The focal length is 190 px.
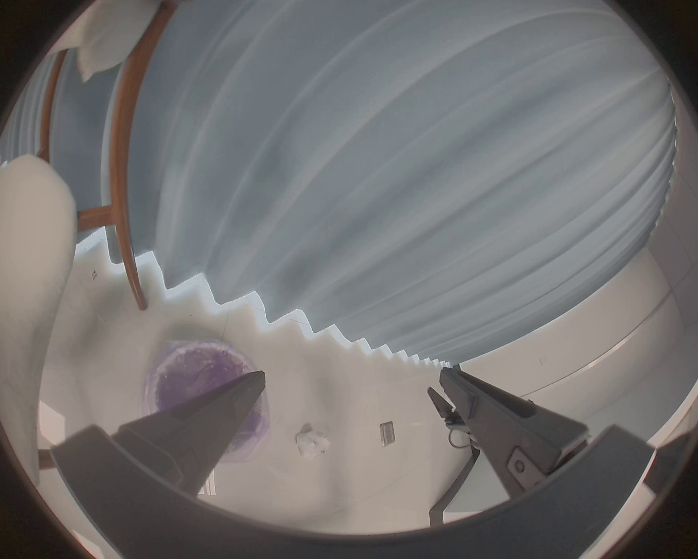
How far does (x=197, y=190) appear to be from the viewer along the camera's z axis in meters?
0.287

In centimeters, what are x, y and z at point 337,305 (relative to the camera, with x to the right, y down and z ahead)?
(-4.9, 10.1, 74.4)

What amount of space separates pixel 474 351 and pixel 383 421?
1259 millimetres

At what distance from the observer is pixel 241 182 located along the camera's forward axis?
1.059 ft

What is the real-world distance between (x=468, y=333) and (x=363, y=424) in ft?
2.677

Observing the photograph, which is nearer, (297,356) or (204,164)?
(204,164)

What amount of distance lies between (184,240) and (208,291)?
0.261 metres

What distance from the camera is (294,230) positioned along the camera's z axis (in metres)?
0.430

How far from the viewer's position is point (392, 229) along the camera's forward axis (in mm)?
386

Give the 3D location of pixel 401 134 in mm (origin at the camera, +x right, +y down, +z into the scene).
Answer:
(93, -265, 283)

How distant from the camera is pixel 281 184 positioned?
1.009ft

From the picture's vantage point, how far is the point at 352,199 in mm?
400

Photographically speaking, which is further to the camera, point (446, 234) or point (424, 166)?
point (446, 234)

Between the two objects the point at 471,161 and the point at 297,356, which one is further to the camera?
the point at 297,356

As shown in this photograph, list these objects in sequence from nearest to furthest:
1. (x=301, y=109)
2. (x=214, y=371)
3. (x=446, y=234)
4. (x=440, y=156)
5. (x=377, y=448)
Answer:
1. (x=301, y=109)
2. (x=440, y=156)
3. (x=214, y=371)
4. (x=446, y=234)
5. (x=377, y=448)

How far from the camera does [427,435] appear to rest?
40.51 inches

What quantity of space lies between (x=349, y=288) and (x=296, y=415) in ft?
1.700

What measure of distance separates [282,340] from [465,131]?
0.867 metres

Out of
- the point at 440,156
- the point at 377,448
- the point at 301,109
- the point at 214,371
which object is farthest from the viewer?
the point at 377,448

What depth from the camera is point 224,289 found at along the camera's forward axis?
1.711 ft

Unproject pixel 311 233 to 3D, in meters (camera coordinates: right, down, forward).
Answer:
(-0.095, -0.116, 0.460)

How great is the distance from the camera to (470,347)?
4.610 ft

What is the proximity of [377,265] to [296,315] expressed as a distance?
0.445 meters
